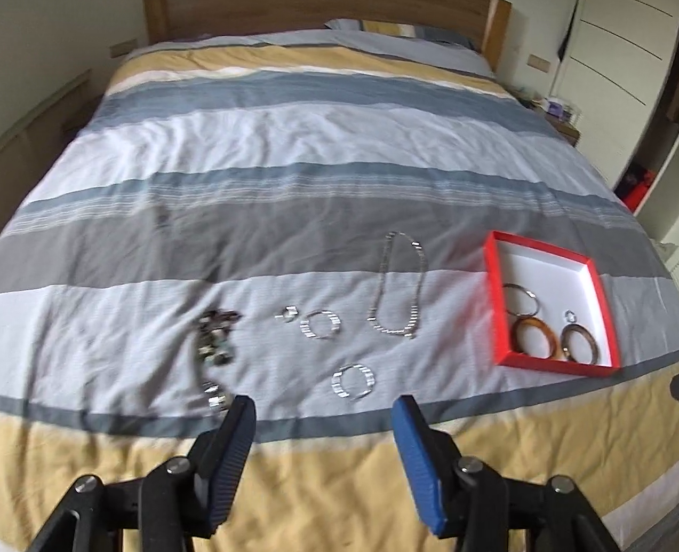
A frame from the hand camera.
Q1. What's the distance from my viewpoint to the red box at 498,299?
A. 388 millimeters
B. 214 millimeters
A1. A

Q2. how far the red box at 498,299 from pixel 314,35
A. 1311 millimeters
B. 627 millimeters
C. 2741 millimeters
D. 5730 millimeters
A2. A

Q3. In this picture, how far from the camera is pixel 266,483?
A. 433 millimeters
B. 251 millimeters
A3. B

